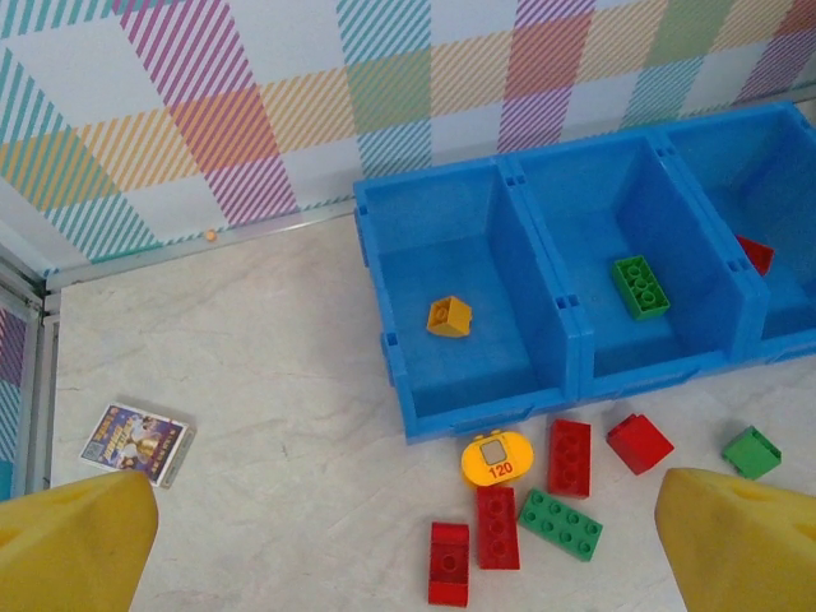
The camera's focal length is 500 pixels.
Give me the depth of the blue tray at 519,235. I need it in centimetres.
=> 46.6
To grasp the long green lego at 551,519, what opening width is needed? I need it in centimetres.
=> 3.3
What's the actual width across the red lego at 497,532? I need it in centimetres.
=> 3.2
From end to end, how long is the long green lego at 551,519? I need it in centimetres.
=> 6.4
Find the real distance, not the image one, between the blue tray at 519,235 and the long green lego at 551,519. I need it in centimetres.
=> 25.1
